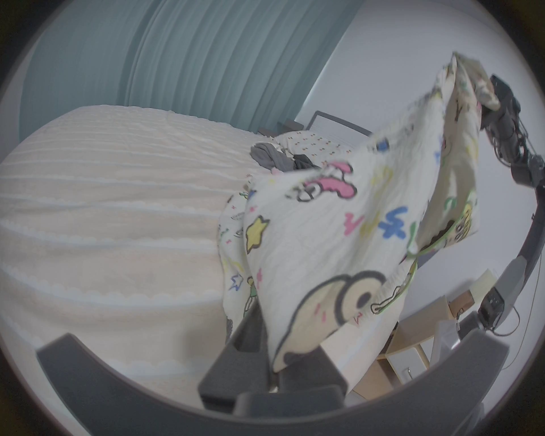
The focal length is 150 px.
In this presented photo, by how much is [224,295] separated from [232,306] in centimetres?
2.5

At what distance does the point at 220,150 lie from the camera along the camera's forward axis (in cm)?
51.1

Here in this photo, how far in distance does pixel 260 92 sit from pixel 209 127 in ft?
2.78

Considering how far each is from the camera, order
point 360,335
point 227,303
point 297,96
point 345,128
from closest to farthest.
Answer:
1. point 227,303
2. point 360,335
3. point 345,128
4. point 297,96

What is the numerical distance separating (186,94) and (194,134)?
847 mm

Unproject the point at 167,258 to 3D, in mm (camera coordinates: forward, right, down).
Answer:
(163, -136, 53)

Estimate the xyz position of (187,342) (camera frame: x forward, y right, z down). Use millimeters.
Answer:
(107, -84, 125)

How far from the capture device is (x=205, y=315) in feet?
0.45

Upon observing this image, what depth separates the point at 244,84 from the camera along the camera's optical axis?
3.411 ft

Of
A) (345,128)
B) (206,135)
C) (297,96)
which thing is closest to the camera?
(206,135)

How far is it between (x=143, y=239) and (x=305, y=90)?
1912 millimetres

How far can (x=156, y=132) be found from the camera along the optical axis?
0.42 meters

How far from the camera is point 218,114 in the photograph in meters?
1.15

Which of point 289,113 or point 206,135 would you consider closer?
point 206,135

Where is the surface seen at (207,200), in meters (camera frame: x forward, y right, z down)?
(0.276, -0.128, -0.034)

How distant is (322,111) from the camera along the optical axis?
1.20 meters

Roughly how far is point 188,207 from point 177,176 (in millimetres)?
112

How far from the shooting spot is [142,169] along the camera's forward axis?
0.25 meters

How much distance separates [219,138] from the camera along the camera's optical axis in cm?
63.2

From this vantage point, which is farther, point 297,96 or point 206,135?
point 297,96

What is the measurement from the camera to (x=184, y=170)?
1.044ft

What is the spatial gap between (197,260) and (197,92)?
4.758 ft

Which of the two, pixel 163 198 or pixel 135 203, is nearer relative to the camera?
pixel 135 203
